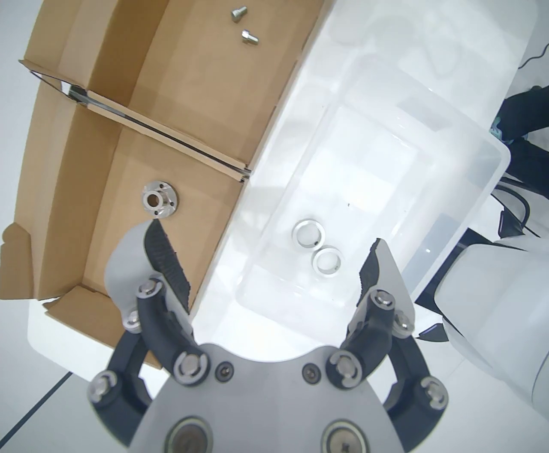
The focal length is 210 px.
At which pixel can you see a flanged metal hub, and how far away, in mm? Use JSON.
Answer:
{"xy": [159, 200], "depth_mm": 292}

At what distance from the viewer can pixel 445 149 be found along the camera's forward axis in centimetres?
28.4

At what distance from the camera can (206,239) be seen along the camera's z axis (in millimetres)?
324

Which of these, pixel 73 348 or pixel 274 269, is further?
pixel 73 348

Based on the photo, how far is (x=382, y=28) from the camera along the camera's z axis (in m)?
0.254

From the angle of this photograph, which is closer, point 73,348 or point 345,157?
point 345,157

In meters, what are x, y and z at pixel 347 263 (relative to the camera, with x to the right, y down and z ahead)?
(0.128, 0.054, 0.327)

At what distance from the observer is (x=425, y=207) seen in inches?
12.02

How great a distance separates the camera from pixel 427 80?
0.870 ft

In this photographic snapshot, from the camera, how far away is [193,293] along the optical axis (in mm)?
343

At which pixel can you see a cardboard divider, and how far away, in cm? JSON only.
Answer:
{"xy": [163, 135], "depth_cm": 23.4}

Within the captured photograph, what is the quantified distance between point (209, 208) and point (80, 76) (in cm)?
22.5

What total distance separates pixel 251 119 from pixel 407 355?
0.302m

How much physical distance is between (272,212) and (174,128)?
18.7 centimetres

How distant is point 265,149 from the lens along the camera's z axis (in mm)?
294

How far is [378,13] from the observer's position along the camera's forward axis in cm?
25.0

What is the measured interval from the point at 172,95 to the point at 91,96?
0.098 m

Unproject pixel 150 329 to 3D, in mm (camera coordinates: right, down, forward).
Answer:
(-41, 35, 69)

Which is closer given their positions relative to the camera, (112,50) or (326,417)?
(326,417)
